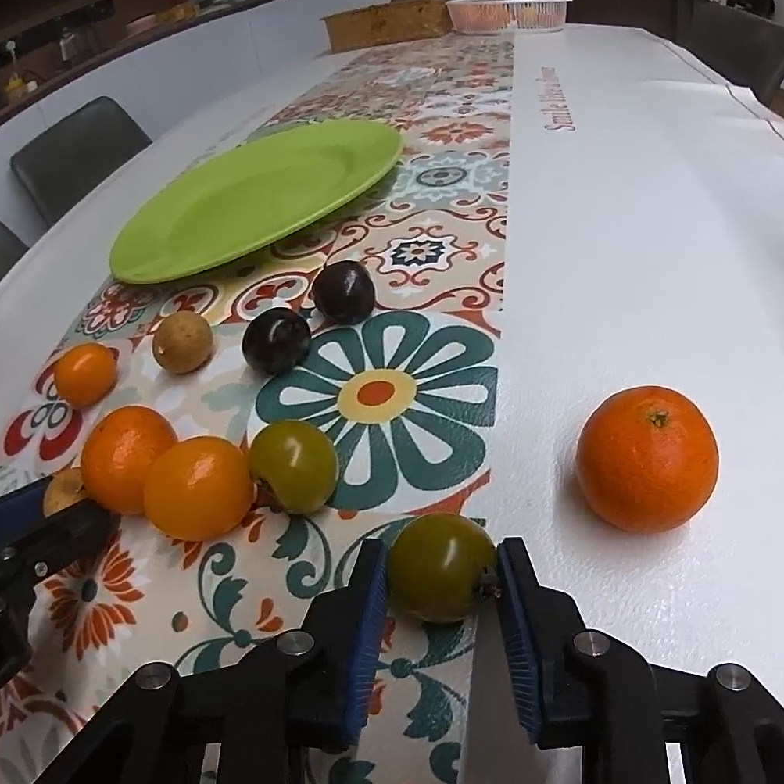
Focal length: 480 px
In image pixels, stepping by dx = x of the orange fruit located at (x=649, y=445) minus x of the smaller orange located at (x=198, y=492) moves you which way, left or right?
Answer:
right
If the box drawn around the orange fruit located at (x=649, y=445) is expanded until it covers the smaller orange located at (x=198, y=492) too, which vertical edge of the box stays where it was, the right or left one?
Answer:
right
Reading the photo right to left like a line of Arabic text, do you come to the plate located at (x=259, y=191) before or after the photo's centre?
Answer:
after
